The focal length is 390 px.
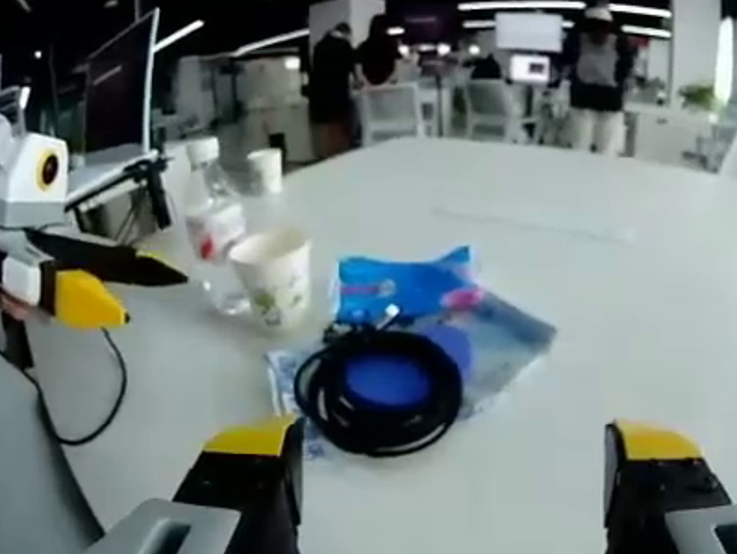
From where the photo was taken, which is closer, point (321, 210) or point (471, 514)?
point (471, 514)

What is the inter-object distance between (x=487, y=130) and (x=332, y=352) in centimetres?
297.7

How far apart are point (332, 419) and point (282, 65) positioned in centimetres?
521.4

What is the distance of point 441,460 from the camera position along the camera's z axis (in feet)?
0.729

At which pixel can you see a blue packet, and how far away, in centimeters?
(400, 286), 37.2 centimeters

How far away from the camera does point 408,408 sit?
0.249 m

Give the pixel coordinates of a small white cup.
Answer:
(263,169)

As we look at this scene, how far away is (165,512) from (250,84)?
523.8cm

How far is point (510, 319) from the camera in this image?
307 mm

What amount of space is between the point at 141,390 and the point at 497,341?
1.035 ft

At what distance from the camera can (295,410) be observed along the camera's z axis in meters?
0.255

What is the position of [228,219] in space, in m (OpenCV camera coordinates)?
(-0.136, -0.053, 0.360)

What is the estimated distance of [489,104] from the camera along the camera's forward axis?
2.721 metres

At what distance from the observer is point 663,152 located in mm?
2248

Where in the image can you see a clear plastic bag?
(489, 339)

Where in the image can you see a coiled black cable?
[378, 390]

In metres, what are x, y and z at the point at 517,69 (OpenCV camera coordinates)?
(1.249, -1.838, 2.929)

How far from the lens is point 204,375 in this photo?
318mm

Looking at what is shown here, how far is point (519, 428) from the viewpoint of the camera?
23.2cm

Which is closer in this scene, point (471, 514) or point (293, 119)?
point (471, 514)

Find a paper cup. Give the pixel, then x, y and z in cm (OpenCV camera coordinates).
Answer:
(276, 278), at (-7.8, 0.2, 32.5)

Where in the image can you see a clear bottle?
(213, 225)

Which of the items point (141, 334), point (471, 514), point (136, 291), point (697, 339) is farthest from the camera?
point (136, 291)
